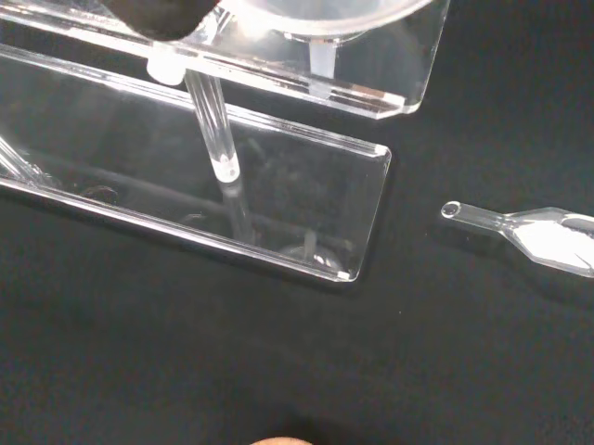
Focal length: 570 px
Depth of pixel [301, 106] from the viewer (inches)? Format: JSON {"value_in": 15.3}
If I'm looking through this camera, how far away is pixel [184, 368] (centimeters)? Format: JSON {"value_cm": 32.7}
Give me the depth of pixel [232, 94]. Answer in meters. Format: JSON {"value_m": 0.392}
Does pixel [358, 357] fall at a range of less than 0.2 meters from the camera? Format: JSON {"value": false}
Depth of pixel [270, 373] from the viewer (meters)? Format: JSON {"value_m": 0.327}
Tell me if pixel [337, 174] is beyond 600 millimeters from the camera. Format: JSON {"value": false}
